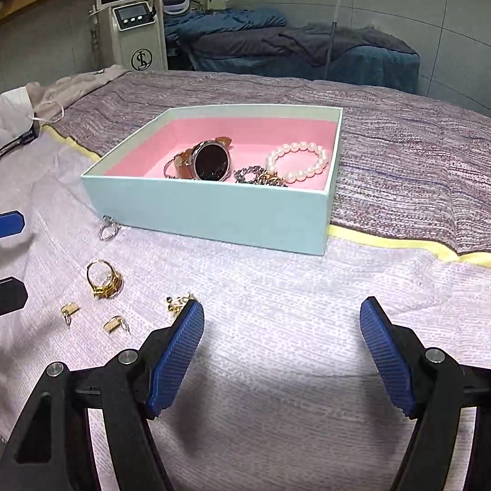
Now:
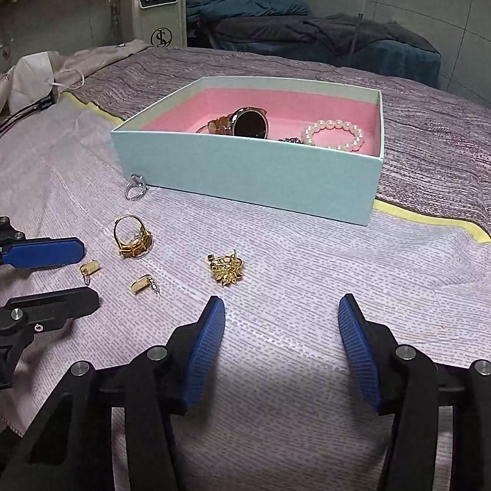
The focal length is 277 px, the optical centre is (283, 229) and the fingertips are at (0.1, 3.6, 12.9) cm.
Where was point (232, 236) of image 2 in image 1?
[192, 275]
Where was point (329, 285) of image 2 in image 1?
[280, 320]
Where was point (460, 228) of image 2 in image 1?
[421, 250]
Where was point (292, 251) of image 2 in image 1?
[247, 287]
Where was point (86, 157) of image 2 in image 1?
[64, 196]
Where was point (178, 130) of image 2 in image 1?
[143, 172]
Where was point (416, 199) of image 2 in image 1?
[378, 220]
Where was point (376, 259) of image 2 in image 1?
[329, 291]
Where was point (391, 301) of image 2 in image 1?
[343, 333]
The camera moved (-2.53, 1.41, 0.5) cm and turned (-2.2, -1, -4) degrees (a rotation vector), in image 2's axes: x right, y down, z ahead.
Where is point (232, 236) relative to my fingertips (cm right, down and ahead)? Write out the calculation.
Same point in image 1: (192, 275)
Lens distortion: too large to triangulate
Depth by eye ≈ 16.1 cm
Right of the camera = (x - centre x) * depth / focal length = (232 - 283) * 16.1 / 277 = -3.0 cm
Down from the camera = (y - centre y) * depth / focal length = (236 - 229) * 16.1 / 277 = 0.4 cm
From the fingertips = (right, down, depth) - fingertips = (-3.0, 0.4, 16.1) - (0.1, 3.6, 12.9) = (-3.1, -3.2, 3.2) cm
Is that point where the fingertips would close? no
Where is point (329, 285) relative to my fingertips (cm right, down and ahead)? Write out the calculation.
Same point in image 1: (280, 320)
Lens distortion: small
With the camera's turn undone = (280, 320) rotated by (2.2, 1, 4) degrees = (279, 308)
Shift in x = 279 - 329 = -50 px
Pixels from centre = 279 - 283 = -4 px
Depth = (focal length * move right - pixels from centre * move ahead) / shift = (277 * (-2.53) - (-4) * 0.5) / (-50) = (-700.81 - (-2)) / (-50) = -698.81 / (-50) = 14.0 cm
Right of the camera = (x - centre x) * depth / focal length = (329 - 283) * 14.0 / 277 = 2.3 cm
Down from the camera = (y - centre y) * depth / focal length = (285 - 229) * 14.0 / 277 = 2.8 cm
From the fingertips = (right, down, depth) - fingertips = (2.3, 2.8, 14.0) - (0.1, 3.6, 12.9) = (2.2, -0.8, 1.1) cm
Is that point where the fingertips would close? maybe
